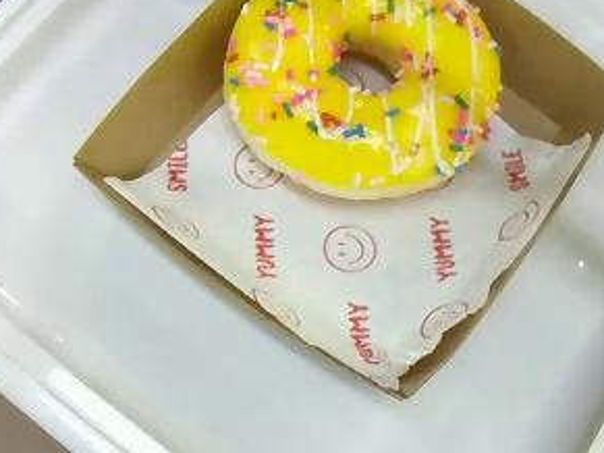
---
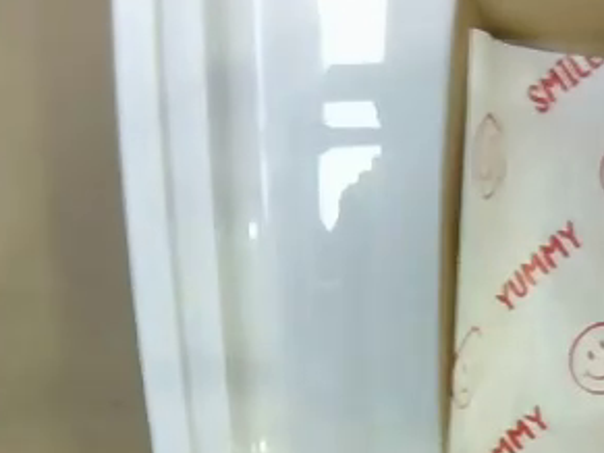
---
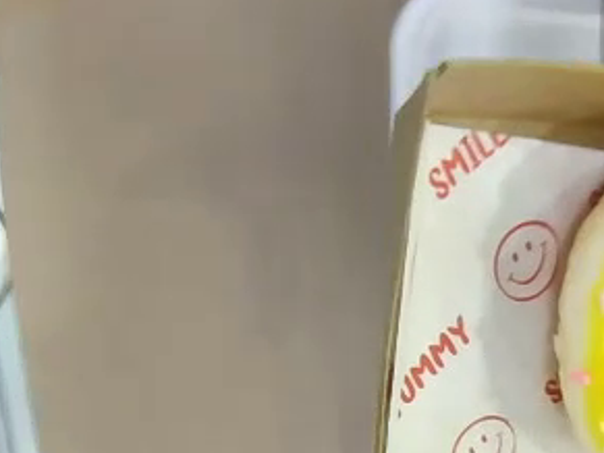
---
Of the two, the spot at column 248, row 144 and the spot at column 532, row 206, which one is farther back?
Ranking the spot at column 248, row 144 and the spot at column 532, row 206 by depth, the farther comes out as the spot at column 248, row 144.
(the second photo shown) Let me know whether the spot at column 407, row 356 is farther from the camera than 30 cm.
No.
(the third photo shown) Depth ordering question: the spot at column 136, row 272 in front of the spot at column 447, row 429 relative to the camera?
No.
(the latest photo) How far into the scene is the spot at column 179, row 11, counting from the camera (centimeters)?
As far as I can tell, the spot at column 179, row 11 is 44.7 cm from the camera.
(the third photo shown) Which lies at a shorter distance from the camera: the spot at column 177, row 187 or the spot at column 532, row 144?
The spot at column 177, row 187 and the spot at column 532, row 144 differ in depth, and the closer of them is the spot at column 532, row 144.
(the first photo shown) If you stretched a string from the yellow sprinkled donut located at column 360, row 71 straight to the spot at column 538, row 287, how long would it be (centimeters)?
As the crow flies, the yellow sprinkled donut located at column 360, row 71 to the spot at column 538, row 287 is 9.7 cm.
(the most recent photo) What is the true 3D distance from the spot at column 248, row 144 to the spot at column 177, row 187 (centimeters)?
The distance from the spot at column 248, row 144 to the spot at column 177, row 187 is 5.2 cm.
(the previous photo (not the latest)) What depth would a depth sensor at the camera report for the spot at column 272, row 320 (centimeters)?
The range from the camera to the spot at column 272, row 320 is 17.6 cm.
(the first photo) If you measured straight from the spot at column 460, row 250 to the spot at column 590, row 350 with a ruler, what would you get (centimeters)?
The segment joining the spot at column 460, row 250 and the spot at column 590, row 350 has a length of 5.8 cm.
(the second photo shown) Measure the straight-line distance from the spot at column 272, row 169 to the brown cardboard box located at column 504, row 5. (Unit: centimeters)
The direct distance between the spot at column 272, row 169 and the brown cardboard box located at column 504, row 5 works out to 6.2 cm.
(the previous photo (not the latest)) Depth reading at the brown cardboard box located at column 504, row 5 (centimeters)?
The brown cardboard box located at column 504, row 5 has a depth from the camera of 14.5 cm.
